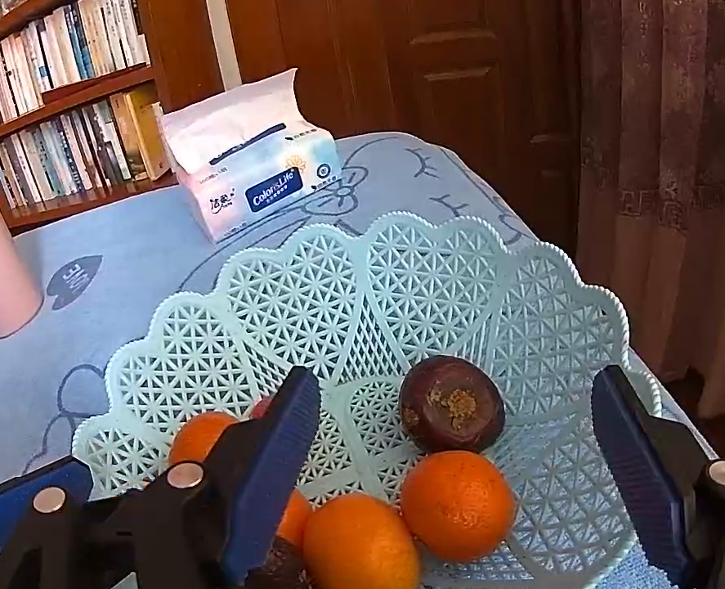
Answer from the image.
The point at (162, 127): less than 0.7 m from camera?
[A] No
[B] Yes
[B]
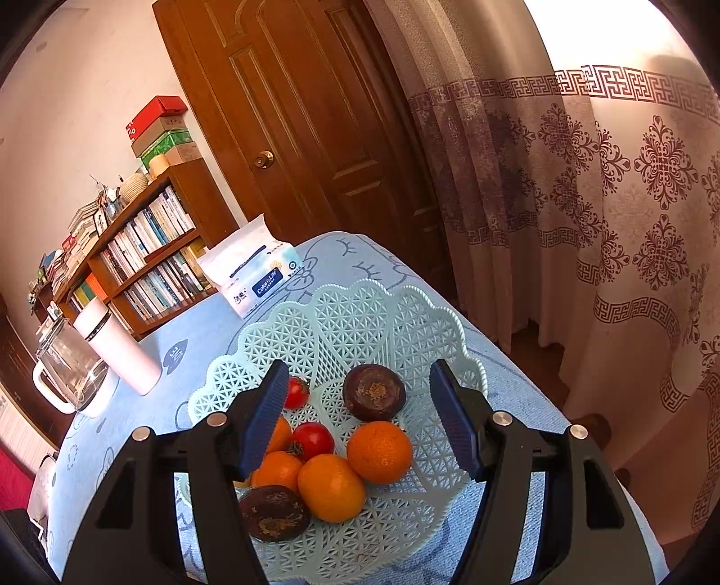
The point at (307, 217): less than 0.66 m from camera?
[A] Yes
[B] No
[B]
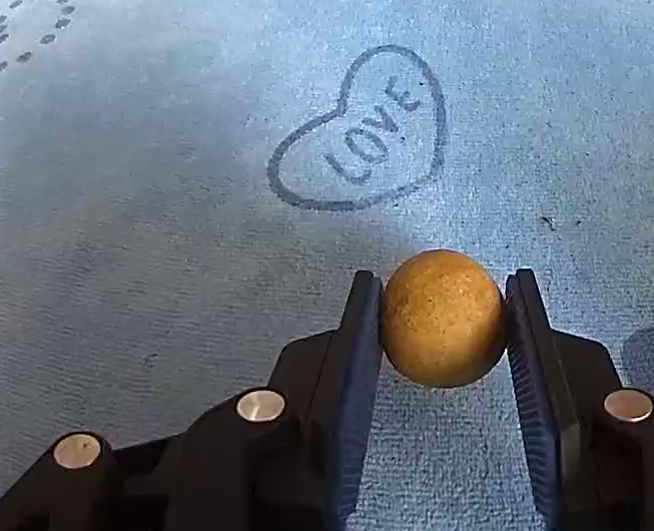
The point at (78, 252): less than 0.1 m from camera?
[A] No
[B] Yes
[A]
